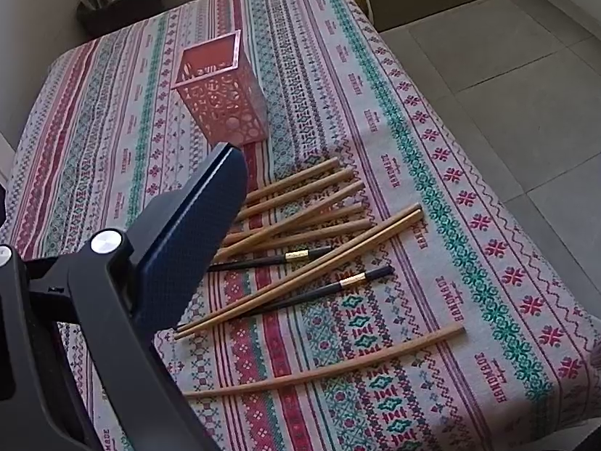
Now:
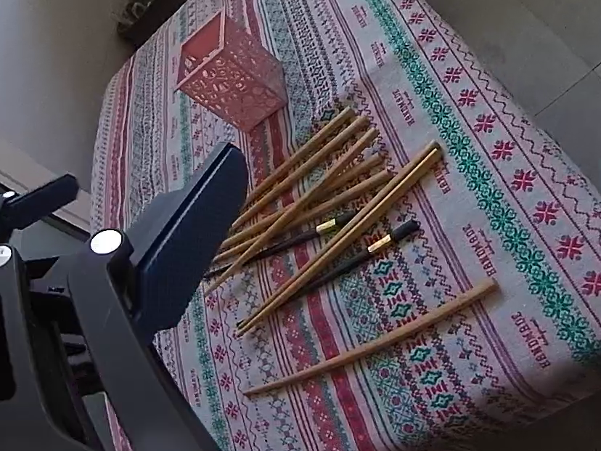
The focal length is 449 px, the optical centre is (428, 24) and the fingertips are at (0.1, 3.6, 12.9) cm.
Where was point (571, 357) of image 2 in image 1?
[525, 395]
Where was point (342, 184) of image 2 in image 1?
[317, 223]
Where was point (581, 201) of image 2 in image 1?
[543, 272]
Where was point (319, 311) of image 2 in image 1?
[275, 330]
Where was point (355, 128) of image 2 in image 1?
[338, 178]
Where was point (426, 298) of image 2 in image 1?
[393, 333]
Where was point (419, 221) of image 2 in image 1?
[393, 267]
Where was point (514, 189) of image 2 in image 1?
[488, 254]
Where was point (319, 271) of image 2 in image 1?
[281, 294]
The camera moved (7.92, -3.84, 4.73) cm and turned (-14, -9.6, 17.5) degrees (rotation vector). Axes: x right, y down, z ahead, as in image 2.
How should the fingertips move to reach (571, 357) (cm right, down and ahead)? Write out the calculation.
Match in image 1: (525, 395)
Lens distortion: too large to triangulate
Depth ≈ 18.8 cm
Right of the camera ≈ 7.9 cm
Down from the camera ≈ 18.5 cm
Offset = (right, down, depth) − fingertips = (7.9, 18.5, 18.8) − (0.1, 3.6, 12.9) = (7.8, 14.9, 5.9) cm
Would closing now pinch that exact spot? no
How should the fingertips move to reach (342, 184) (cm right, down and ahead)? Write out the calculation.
Match in image 1: (317, 223)
Lens distortion: large, but it has little effect on this depth
Without the rotation = (317, 223) rotated by (14, 9.6, -17.5) degrees = (442, 112)
Parallax in x = 442 − 342 = 100 px
Pixels from centre = 442 − 428 = 14 px
Depth = (focal length × move right − pixels from centre × move ahead) ÷ parallax = (449 × 7.92 − 14 × 4.73) ÷ 100 = (3556.08 − 66.22) ÷ 100 = 3489.86 ÷ 100 = 34.9 cm
Right of the camera ≈ -7.1 cm
Down from the camera ≈ 13.3 cm
Offset = (right, down, depth) − fingertips = (-7.1, 13.3, 34.9) − (0.1, 3.6, 12.9) = (-7.2, 9.7, 22.0) cm
Would closing now pinch that exact spot? no
